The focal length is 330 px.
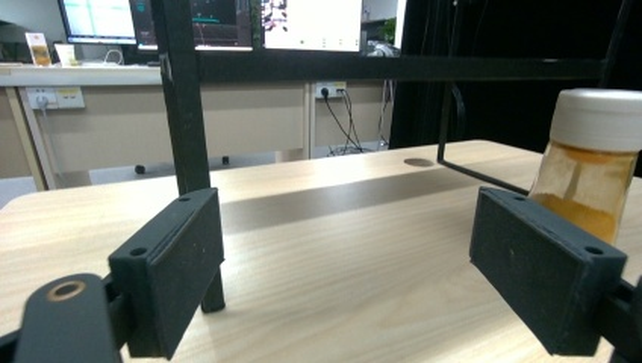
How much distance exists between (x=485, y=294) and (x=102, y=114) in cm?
144.6

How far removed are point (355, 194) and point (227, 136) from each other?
121.7 centimetres

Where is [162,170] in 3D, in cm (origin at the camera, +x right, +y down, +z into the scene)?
(-110.3, -8.7, 229.6)

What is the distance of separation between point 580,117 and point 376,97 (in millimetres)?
1626

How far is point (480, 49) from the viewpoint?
4.082ft

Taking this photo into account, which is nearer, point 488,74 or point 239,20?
point 488,74

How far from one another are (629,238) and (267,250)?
0.31m

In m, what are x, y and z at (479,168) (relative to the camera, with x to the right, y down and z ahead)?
(0.220, -0.019, 0.455)

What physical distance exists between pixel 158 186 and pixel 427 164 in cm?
36.5

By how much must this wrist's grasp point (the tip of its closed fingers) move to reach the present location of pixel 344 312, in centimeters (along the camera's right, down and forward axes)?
(0.5, 7.1, 8.6)

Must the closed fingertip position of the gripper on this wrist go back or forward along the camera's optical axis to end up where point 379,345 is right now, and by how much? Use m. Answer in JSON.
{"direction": "forward", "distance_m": 0.061}

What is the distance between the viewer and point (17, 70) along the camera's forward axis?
42.79 inches

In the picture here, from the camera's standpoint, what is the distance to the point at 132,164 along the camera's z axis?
1363 millimetres

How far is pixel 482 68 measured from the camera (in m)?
0.22

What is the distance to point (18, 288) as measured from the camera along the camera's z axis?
22.2 centimetres

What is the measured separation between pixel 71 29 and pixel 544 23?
407.7 centimetres

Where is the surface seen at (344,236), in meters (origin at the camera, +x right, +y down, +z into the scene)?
(0.021, 0.047, 0.285)

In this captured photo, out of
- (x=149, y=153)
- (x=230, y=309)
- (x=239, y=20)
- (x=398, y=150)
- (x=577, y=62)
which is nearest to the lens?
(x=230, y=309)

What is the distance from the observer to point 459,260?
248 mm

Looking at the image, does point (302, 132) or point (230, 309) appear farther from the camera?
point (302, 132)

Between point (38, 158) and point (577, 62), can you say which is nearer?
point (577, 62)

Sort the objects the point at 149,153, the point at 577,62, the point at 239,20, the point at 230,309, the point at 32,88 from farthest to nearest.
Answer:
the point at 239,20
the point at 149,153
the point at 32,88
the point at 577,62
the point at 230,309

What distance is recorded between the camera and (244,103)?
1.46 meters

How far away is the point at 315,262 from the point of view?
24.8 centimetres

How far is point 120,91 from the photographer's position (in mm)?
1251

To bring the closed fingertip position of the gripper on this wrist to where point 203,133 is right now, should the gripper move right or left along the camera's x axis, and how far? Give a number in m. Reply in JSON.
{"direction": "left", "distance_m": 0.066}

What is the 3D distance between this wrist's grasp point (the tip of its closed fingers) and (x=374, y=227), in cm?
19.2
